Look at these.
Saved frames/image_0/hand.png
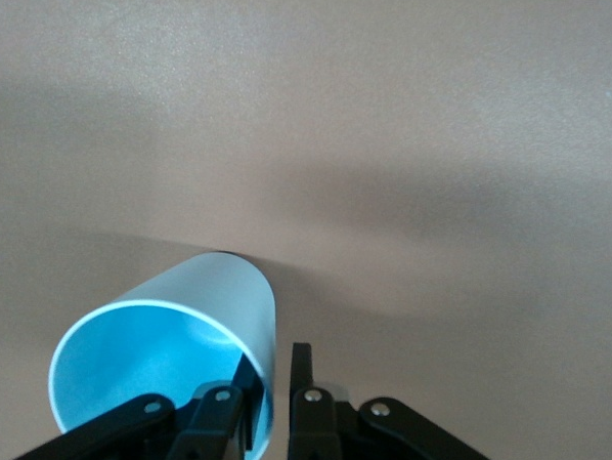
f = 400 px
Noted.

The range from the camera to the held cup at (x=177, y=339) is 20.3 centimetres.
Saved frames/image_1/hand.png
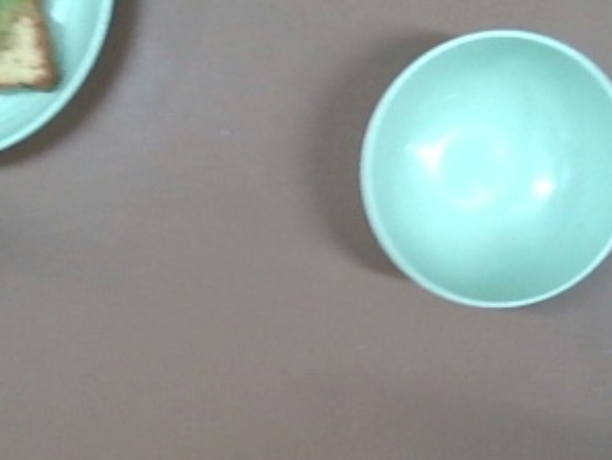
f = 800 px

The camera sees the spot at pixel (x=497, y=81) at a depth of 41.5 centimetres.
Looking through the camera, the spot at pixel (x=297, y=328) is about 45.4 centimetres away.
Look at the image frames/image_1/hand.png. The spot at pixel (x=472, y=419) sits 45.7 centimetres from the camera.
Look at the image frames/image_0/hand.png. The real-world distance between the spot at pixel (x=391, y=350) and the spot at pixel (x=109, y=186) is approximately 17.2 centimetres.
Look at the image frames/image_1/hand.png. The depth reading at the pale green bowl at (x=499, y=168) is 43.3 centimetres.
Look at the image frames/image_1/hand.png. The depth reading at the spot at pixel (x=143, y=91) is 44.4 centimetres.
